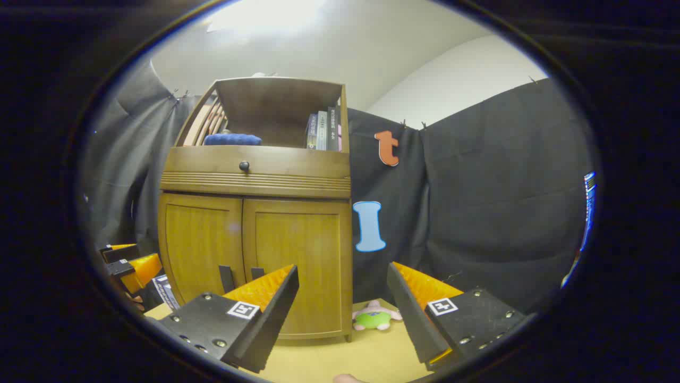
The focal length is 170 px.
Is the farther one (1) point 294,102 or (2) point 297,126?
(2) point 297,126

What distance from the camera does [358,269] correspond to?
840 mm

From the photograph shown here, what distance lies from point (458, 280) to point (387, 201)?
72.3 centimetres

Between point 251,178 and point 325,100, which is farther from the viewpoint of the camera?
point 325,100

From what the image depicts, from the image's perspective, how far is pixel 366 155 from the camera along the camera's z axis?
1.04 m

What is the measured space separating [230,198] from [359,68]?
2583 mm

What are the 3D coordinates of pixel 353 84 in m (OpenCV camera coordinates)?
(0.200, -1.956, 2.132)

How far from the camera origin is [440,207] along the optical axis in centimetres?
97.5

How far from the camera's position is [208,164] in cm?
34.3

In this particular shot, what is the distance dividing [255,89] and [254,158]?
510 mm

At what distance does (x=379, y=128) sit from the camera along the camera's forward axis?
113.2 centimetres

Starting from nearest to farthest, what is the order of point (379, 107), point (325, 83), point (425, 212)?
point (325, 83), point (425, 212), point (379, 107)

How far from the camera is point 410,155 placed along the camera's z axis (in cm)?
115.2

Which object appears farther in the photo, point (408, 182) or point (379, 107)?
point (379, 107)

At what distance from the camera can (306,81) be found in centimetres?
58.1

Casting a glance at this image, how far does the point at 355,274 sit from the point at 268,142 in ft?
3.01

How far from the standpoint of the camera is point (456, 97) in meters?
1.08

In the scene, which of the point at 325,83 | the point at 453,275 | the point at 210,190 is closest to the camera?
the point at 210,190

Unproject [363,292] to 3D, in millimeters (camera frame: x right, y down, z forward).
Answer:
(128, 629, 828)

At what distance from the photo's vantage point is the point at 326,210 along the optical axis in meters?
0.43

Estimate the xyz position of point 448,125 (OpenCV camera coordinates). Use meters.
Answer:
(0.831, -0.613, 1.024)

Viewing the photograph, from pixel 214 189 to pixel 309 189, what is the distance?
0.25 meters

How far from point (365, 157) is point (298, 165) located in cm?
68.1
